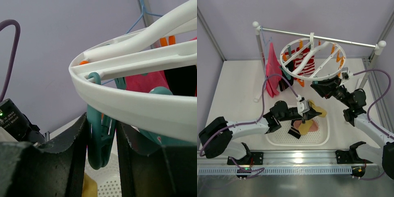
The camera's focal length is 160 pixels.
(1) Distance of the teal clip at <99, 148> from the gripper fingertips? Use metres.
Solution: 0.03
